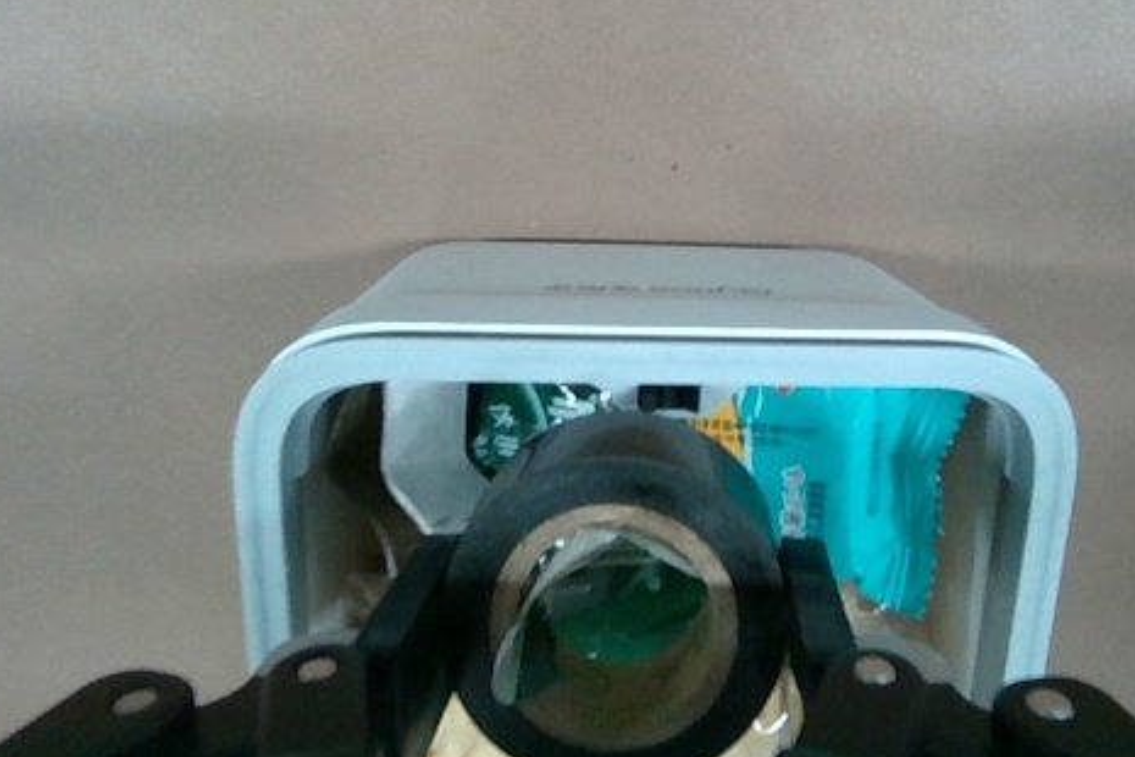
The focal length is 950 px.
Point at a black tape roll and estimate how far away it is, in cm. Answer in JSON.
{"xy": [626, 724], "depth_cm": 13.6}
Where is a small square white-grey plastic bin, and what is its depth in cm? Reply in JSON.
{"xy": [587, 313], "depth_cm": 17.2}
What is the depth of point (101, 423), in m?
0.278
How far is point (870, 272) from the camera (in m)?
0.237
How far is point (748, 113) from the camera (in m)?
0.271
